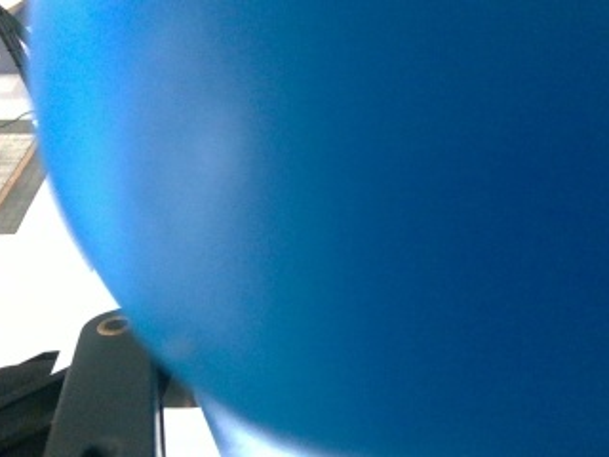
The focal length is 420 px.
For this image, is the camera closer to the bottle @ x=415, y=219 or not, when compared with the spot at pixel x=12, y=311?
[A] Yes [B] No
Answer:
A
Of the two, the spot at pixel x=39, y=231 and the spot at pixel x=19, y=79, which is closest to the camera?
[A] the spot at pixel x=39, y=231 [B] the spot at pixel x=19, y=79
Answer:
A
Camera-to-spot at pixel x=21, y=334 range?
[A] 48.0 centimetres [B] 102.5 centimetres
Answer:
B
